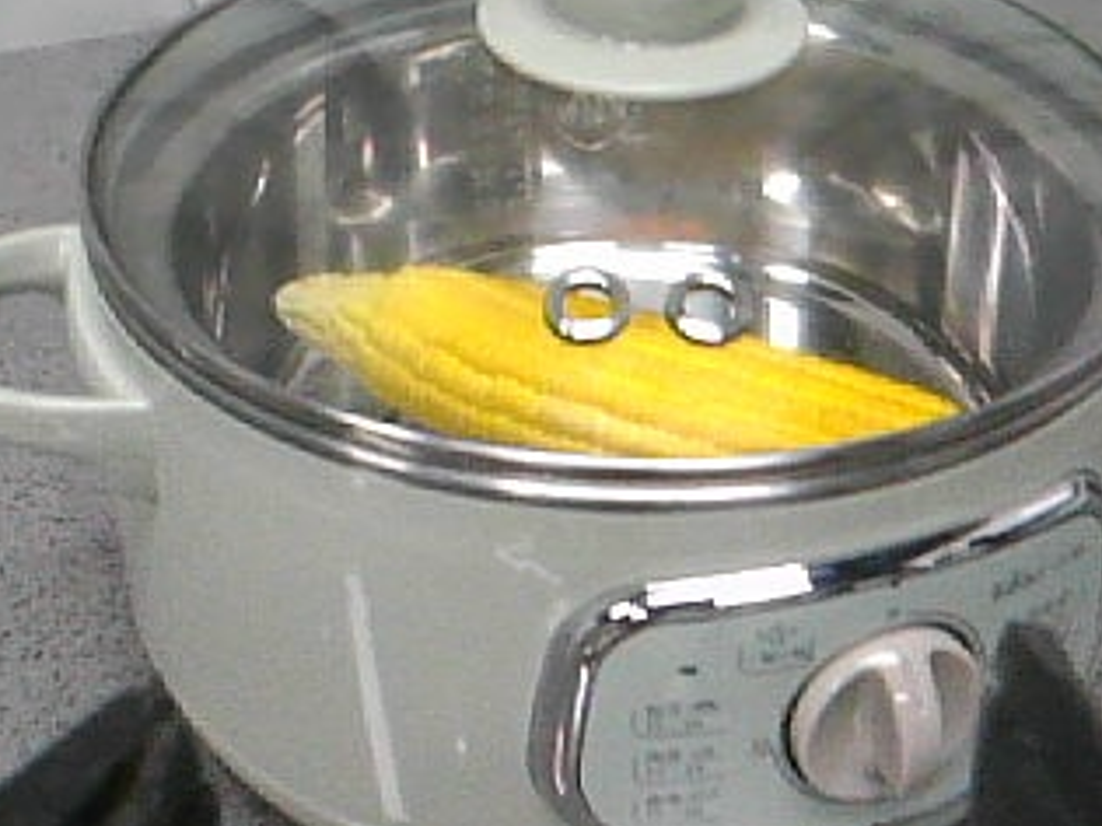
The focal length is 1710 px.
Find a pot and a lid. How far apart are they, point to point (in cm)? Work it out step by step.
Pot: pixel (564, 680), depth ≈ 30.5 cm
Lid: pixel (648, 103), depth ≈ 33.4 cm
Offset across the image ≈ 10.9 cm
Depth offset = 33.4 - 30.5 = 2.9 cm
Straight-line distance = √(offset across the image² + depth offset²) = √(10.9² + 2.9²) = 11.3 cm
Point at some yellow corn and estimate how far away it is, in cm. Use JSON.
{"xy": [456, 348], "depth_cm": 40.0}
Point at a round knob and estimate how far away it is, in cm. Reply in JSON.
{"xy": [883, 722], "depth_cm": 31.5}
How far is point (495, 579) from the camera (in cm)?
29.8
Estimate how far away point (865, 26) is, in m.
0.444
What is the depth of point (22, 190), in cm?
61.7
